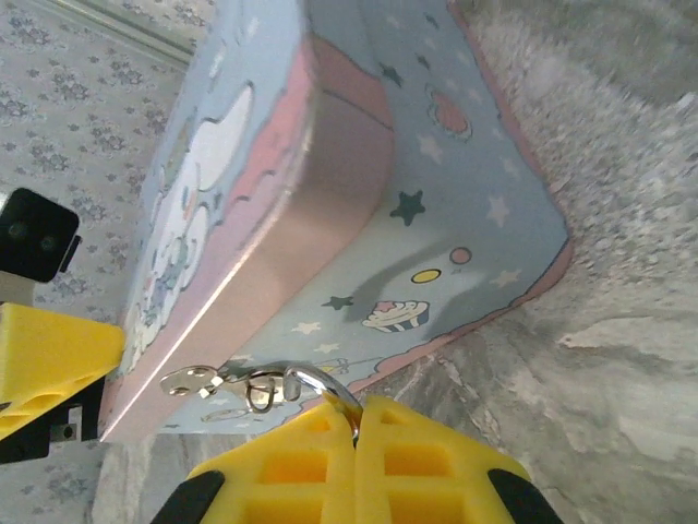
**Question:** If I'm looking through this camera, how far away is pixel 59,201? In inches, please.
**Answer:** 24.2

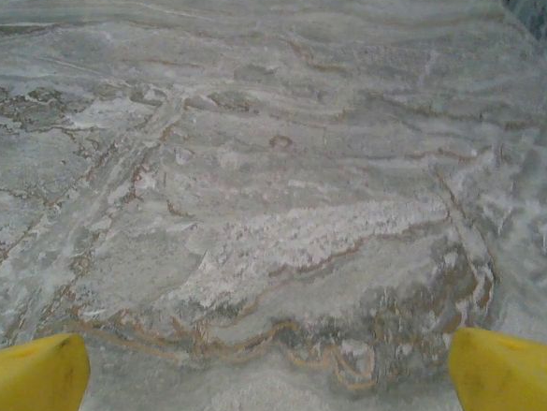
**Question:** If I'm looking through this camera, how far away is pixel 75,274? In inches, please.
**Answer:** 7.1

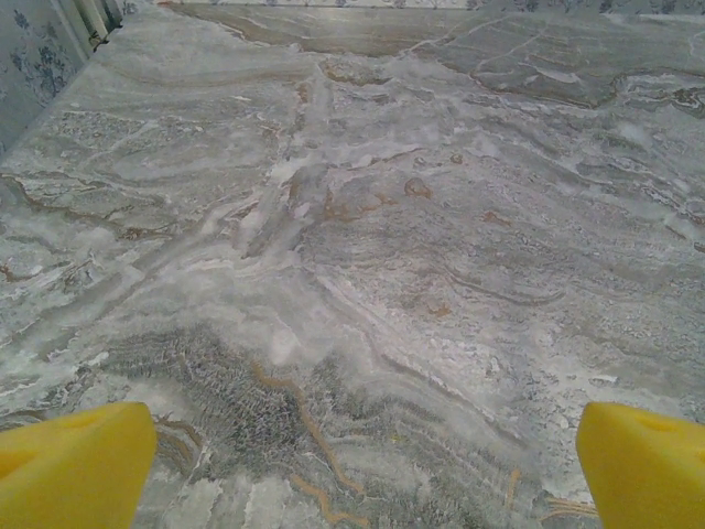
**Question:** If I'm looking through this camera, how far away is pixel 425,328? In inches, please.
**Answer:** 6.9

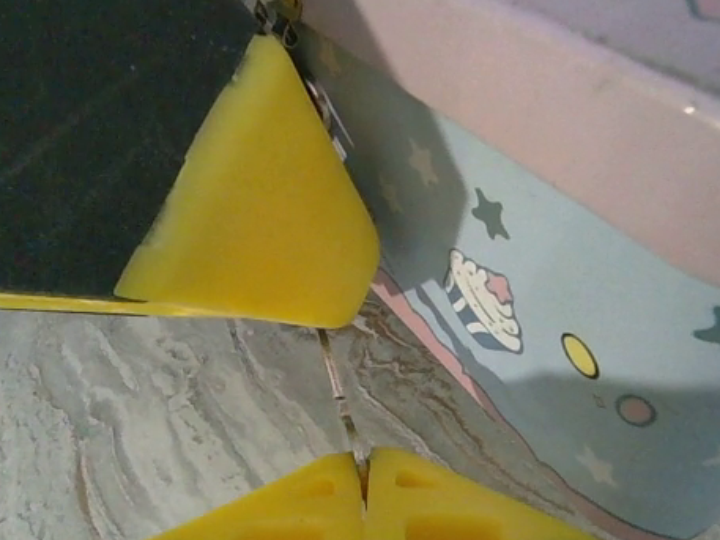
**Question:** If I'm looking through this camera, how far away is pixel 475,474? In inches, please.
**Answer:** 5.7

